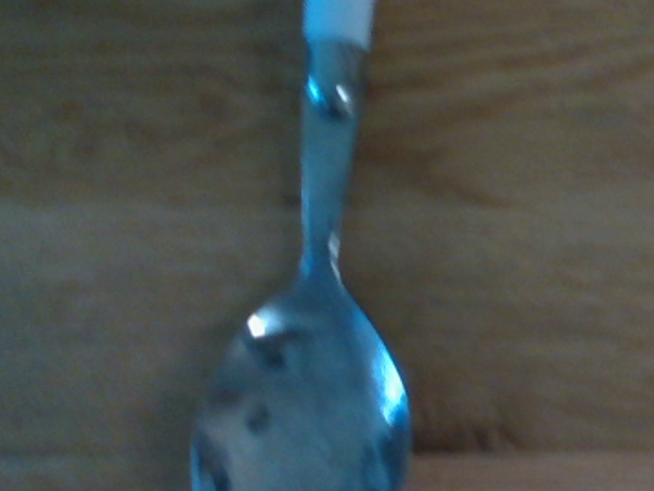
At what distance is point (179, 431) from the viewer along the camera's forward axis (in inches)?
9.98

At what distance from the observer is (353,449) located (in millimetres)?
237

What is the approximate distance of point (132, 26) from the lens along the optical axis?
10.10 inches

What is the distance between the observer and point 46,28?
0.850ft

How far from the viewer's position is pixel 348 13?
24.0 centimetres

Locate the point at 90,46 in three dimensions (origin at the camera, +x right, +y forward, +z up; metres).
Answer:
(-0.053, 0.257, 0.045)

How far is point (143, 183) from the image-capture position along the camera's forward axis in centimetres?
25.4

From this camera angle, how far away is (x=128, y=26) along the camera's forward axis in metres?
0.257

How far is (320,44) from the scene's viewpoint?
0.242 meters

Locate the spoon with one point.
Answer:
(311, 371)
